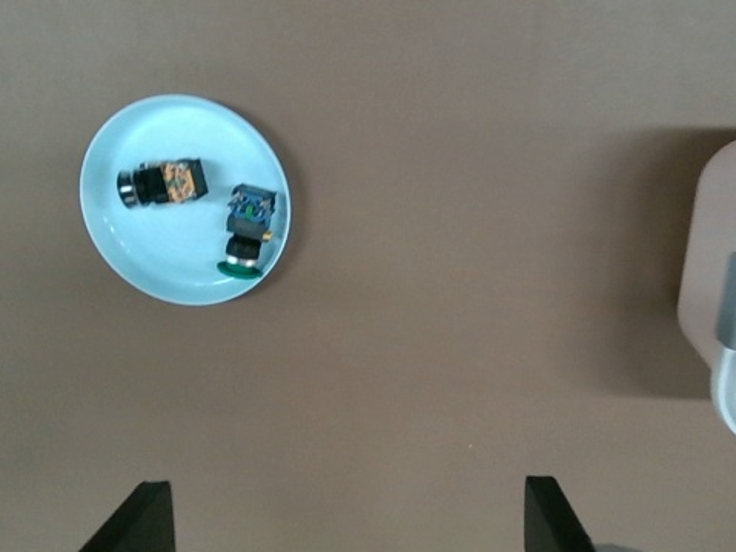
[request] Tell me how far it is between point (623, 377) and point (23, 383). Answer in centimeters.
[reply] 59.2 cm
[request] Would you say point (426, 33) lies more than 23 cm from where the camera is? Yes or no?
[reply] yes
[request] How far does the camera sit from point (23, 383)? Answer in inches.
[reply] 24.0 in
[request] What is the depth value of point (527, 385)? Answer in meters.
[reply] 0.572 m
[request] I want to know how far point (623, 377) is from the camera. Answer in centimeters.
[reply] 56.3 cm
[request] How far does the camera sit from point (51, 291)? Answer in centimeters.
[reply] 57.5 cm
